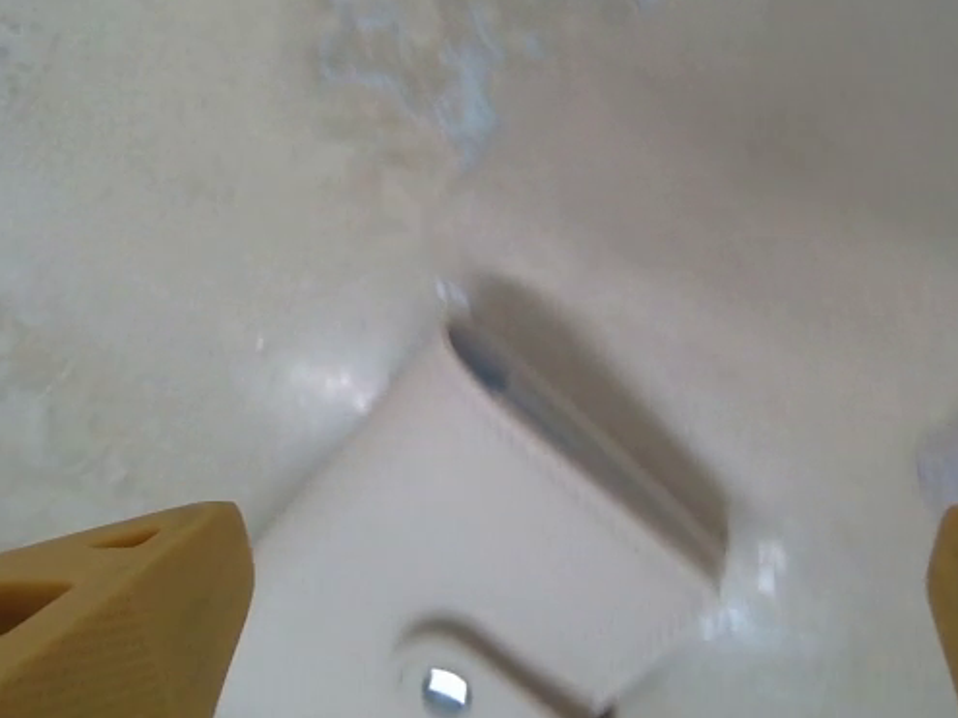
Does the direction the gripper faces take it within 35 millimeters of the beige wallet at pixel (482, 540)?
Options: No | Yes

No

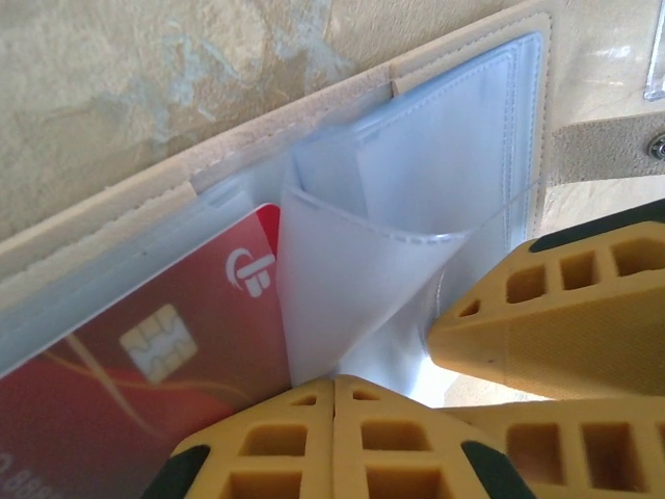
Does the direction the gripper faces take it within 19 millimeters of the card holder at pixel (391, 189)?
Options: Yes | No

No

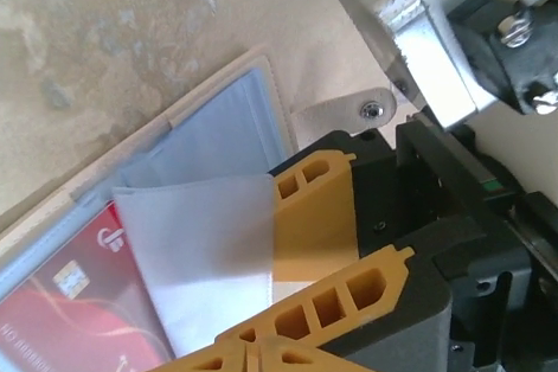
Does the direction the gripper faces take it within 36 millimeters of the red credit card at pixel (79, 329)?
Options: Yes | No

No

